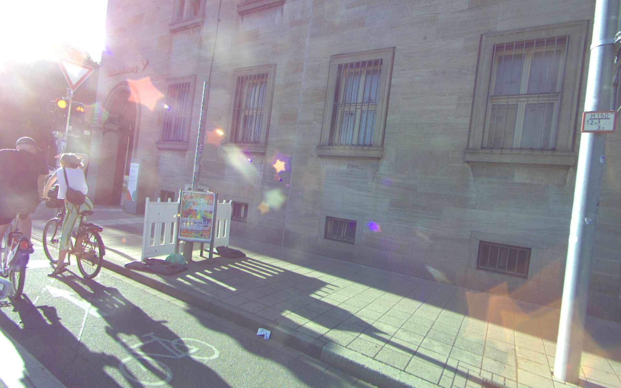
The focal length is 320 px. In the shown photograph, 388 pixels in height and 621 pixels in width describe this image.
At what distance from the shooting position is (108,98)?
13390 mm

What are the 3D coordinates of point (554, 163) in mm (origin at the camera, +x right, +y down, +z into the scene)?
(4128, -652, 5438)

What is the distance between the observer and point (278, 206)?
8.55 meters

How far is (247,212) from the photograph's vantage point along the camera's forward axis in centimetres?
928

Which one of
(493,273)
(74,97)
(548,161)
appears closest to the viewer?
(548,161)

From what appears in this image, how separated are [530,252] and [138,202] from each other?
1159cm

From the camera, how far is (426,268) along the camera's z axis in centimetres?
649

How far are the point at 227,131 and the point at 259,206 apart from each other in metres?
2.53

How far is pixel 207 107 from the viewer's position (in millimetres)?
5917

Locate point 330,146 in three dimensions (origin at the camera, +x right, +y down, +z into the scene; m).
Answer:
(0.46, -1.34, 7.92)

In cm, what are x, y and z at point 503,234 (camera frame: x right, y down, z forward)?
(351, 57, 585)

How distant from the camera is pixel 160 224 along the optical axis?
546cm

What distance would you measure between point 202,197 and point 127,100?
424 inches

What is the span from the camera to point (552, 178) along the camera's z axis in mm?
5535

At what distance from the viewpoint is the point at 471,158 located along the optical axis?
6111 mm

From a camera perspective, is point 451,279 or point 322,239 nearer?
point 451,279

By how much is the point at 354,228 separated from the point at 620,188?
186 inches

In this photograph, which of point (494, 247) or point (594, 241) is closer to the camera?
point (594, 241)

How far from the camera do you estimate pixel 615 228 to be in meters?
5.00

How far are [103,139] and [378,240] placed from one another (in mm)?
12734

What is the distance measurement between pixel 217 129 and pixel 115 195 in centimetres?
773

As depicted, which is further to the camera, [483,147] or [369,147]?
[369,147]

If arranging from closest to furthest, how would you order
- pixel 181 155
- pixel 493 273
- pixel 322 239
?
1. pixel 493 273
2. pixel 322 239
3. pixel 181 155
